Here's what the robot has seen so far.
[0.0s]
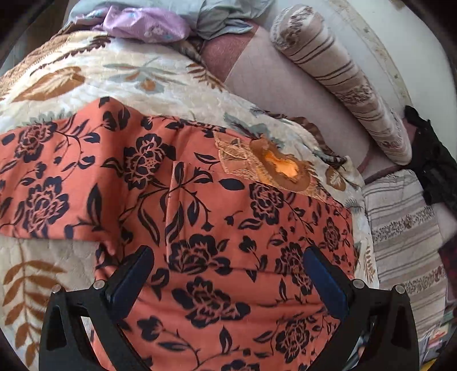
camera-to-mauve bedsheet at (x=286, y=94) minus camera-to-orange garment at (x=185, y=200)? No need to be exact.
around 226 millimetres
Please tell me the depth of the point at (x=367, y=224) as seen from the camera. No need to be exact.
around 490 millimetres
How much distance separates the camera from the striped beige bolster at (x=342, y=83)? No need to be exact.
around 316 millimetres
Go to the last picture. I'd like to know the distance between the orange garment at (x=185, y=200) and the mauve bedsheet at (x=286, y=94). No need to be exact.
around 422 millimetres
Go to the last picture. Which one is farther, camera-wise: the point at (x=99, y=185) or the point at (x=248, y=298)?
the point at (x=248, y=298)
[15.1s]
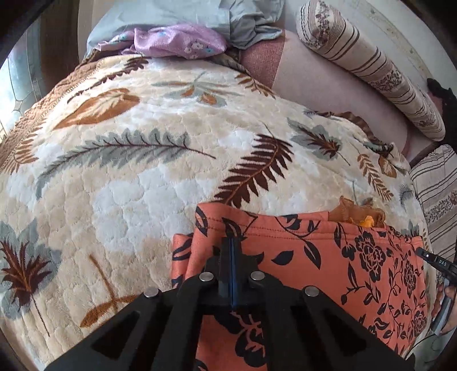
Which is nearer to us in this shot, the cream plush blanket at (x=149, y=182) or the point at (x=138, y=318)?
the point at (x=138, y=318)
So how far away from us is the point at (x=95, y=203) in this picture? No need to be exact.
around 139 millimetres
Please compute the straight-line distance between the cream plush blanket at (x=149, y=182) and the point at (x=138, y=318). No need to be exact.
around 140 millimetres
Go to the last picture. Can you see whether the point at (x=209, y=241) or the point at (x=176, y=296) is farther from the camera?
the point at (x=209, y=241)
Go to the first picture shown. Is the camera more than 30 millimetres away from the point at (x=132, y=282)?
yes
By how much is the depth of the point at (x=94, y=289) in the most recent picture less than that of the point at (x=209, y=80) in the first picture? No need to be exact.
258 millimetres
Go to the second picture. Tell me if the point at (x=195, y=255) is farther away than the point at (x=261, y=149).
no
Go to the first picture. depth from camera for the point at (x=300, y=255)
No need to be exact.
around 245 millimetres
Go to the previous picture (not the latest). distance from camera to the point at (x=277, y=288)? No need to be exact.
around 202 millimetres
